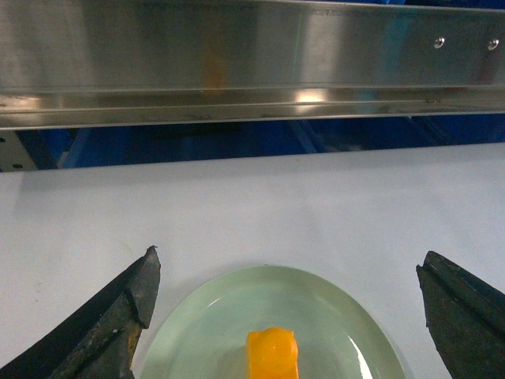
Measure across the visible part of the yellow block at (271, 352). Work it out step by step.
Physical size: about 3.1 cm
Opposite edges: (246, 352), (297, 352)
Size in the image = 297 - 246 = 51 px
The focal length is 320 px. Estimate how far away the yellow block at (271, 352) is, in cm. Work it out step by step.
Distance = focal length * physical size / size in the image = 320 * 3.1 / 51 = 19.5 cm
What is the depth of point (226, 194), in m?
0.342
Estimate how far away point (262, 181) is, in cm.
36.1
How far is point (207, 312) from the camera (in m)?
0.248
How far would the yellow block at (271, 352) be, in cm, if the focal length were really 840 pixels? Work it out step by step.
Distance = focal length * physical size / size in the image = 840 * 3.1 / 51 = 51.1 cm
